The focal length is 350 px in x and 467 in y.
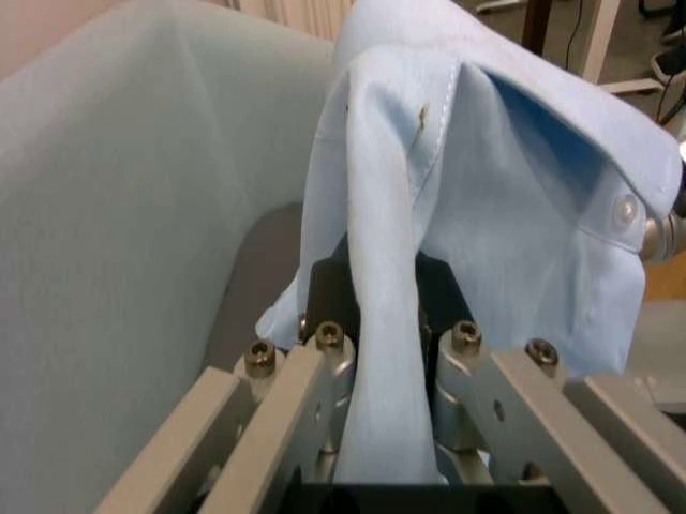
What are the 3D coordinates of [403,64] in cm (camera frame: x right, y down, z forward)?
(2.2, -5.2, 12.5)

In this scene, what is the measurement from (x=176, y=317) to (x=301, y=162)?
33.4 cm

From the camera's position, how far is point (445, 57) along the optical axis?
5.10 inches

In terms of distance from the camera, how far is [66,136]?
1.391 feet

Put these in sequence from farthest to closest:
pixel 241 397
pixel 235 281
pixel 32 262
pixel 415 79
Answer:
1. pixel 235 281
2. pixel 32 262
3. pixel 415 79
4. pixel 241 397

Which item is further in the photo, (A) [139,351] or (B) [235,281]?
(B) [235,281]

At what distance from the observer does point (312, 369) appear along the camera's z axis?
80 millimetres

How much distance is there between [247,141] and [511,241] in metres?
0.64

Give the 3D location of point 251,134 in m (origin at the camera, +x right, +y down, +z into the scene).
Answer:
(-0.179, -0.188, 0.697)

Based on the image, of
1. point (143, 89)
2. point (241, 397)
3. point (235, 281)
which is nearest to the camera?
point (241, 397)

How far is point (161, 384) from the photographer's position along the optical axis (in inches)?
21.77

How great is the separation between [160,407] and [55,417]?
0.16 metres

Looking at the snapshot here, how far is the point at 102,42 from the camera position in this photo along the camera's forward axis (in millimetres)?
494

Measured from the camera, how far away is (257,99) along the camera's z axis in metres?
0.66

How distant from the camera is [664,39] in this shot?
63.34 inches

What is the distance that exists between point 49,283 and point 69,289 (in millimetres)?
23

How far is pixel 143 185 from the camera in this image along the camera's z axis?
1.738 ft

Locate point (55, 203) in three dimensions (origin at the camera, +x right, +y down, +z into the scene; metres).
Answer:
(-0.336, -0.049, 0.406)

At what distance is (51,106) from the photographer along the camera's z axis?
1.371 feet

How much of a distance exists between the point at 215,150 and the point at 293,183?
165 mm

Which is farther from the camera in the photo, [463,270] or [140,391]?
[140,391]

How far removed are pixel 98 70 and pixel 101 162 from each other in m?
0.10

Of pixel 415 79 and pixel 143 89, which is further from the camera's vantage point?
pixel 143 89
